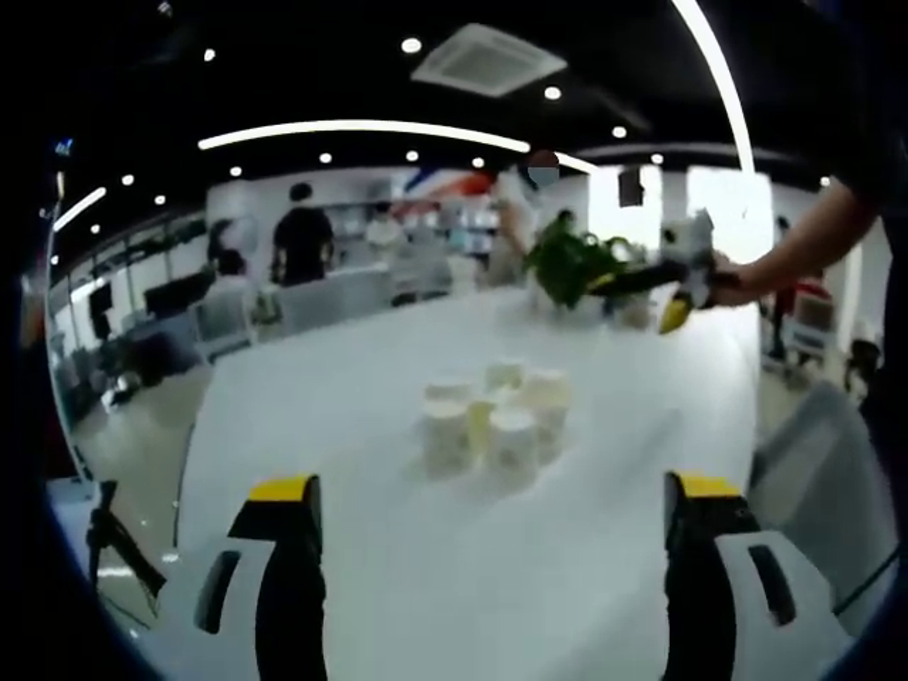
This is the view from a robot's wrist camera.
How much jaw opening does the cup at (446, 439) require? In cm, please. 5 cm
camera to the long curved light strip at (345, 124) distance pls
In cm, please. 257 cm
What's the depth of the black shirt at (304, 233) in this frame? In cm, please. 196 cm
